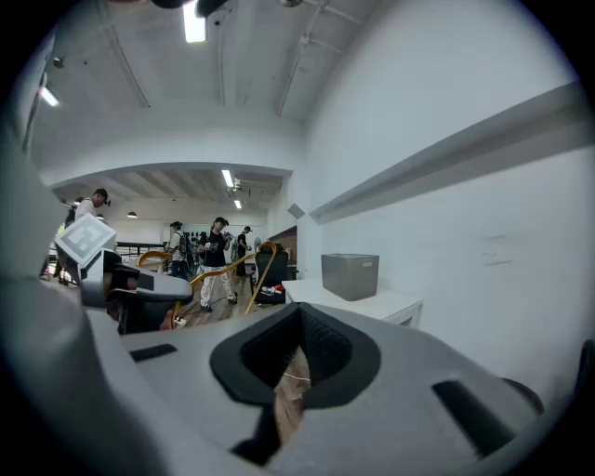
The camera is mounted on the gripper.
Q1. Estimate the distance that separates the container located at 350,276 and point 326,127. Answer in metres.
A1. 1.56

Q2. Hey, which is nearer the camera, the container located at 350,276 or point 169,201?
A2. container located at 350,276

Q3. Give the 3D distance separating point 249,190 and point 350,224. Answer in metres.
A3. 4.27

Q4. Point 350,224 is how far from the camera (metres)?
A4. 1.26

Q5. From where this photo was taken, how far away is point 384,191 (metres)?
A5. 0.88

